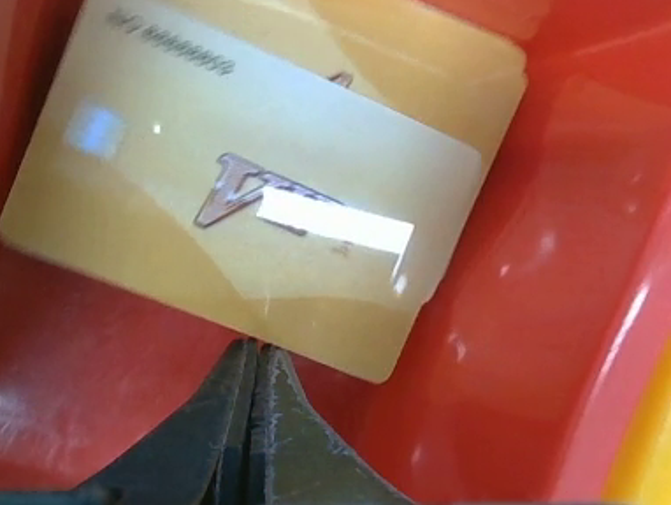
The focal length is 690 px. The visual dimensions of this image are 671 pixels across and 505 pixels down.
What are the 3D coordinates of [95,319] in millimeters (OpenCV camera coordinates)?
(-57, 16, 159)

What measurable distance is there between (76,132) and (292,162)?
43 mm

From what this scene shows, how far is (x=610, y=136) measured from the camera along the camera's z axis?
118 mm

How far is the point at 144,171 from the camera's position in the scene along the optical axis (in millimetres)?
133

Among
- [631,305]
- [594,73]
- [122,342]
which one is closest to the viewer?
[631,305]

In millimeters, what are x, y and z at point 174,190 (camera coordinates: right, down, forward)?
(-32, -12, 135)

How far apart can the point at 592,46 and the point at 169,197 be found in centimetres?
8.6

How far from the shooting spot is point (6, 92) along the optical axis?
11.7 centimetres

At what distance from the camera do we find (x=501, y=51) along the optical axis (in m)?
0.145

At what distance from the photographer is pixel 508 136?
0.492 feet

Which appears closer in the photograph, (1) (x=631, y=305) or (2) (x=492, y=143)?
(1) (x=631, y=305)

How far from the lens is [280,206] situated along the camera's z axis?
139mm

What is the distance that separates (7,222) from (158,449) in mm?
68

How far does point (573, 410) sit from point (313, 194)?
6.4 centimetres

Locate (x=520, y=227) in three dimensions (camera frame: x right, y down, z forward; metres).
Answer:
(0.036, -0.005, 0.135)

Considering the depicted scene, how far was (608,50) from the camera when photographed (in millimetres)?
125

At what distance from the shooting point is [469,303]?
143 mm

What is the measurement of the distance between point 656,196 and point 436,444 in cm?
6.4

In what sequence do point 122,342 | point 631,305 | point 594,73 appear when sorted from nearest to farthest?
point 631,305
point 594,73
point 122,342

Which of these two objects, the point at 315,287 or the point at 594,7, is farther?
the point at 315,287

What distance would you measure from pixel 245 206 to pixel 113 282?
0.031m

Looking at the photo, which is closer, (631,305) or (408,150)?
(631,305)

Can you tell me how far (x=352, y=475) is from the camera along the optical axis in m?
0.080
